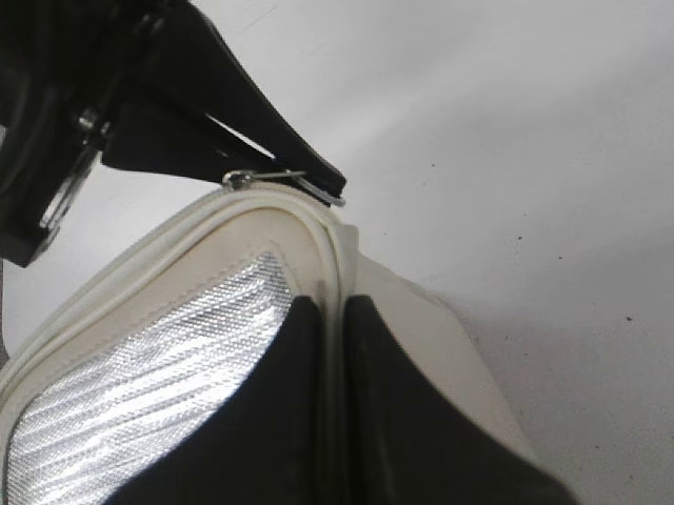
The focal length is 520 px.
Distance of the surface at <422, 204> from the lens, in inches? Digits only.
9.7

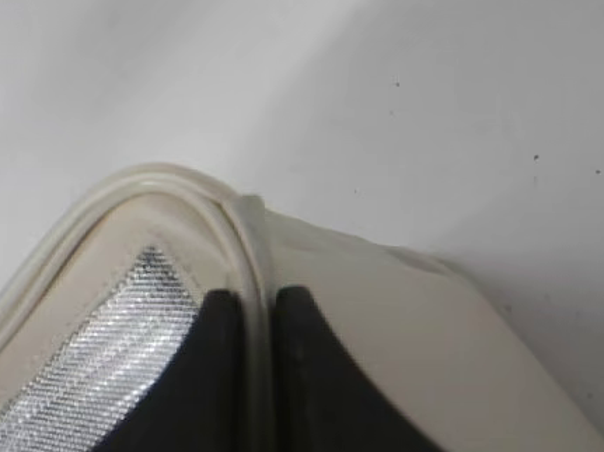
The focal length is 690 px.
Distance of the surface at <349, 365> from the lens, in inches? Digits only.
3.6

